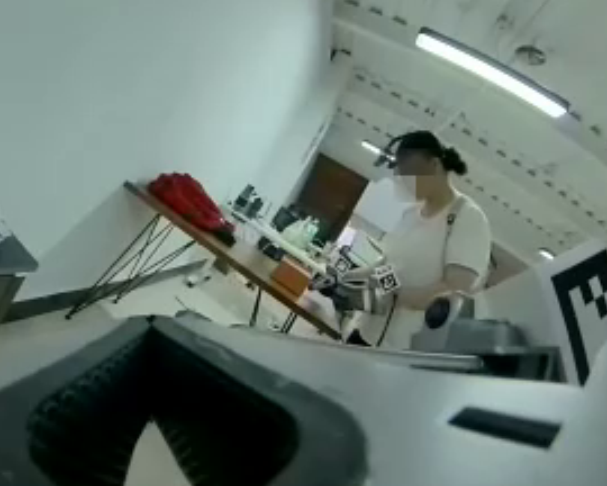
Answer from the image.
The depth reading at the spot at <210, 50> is 1.3 m.
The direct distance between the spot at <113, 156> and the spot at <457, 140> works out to 4.4 m.
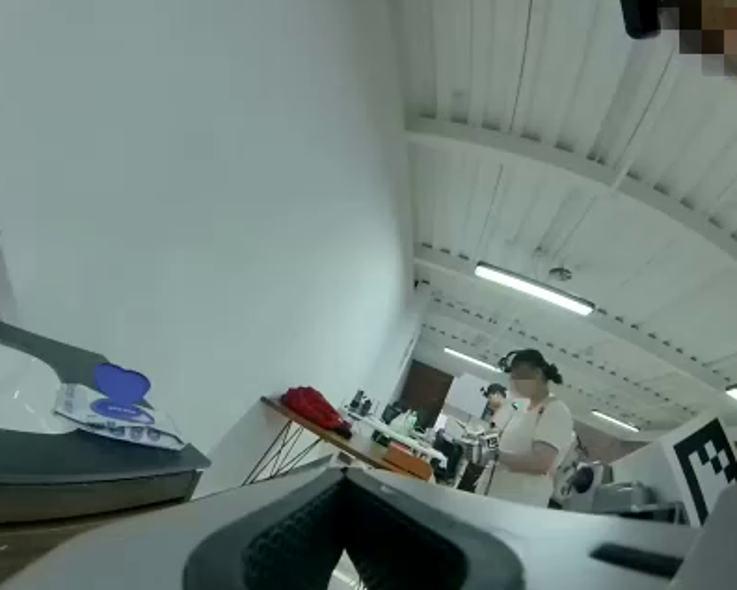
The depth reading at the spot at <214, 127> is 0.7 m.
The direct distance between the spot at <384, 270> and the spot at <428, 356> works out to 2.6 m.
